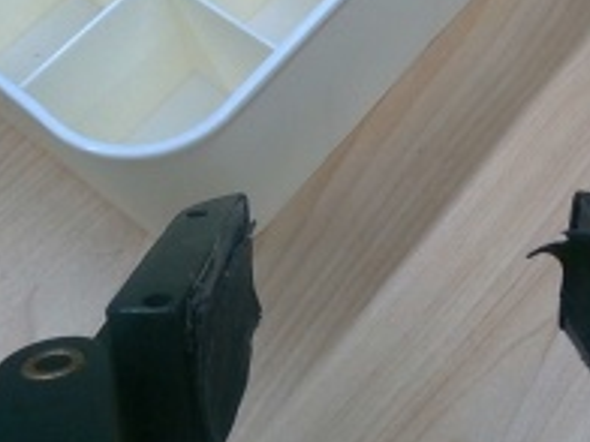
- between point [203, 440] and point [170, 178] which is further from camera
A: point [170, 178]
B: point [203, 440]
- A: point [170, 178]
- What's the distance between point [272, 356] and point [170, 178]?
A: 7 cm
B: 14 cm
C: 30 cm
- A: 7 cm
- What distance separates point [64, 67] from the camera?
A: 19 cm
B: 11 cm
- A: 19 cm
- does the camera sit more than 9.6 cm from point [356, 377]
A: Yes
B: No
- A: Yes
